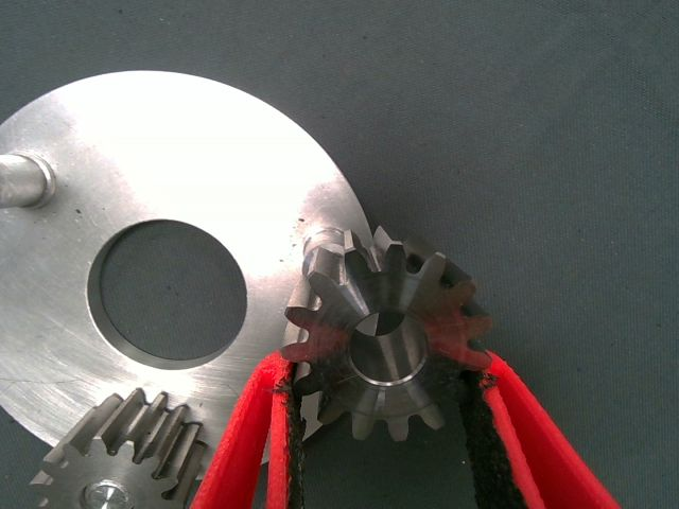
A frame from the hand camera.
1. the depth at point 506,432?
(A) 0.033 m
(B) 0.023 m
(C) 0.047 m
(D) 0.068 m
(D)
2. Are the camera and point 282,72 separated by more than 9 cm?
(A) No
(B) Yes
(B)
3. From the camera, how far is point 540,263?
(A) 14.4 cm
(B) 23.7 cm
(A)
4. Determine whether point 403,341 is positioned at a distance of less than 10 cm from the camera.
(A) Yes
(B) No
(A)
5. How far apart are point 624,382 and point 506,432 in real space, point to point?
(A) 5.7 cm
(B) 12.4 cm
(B)
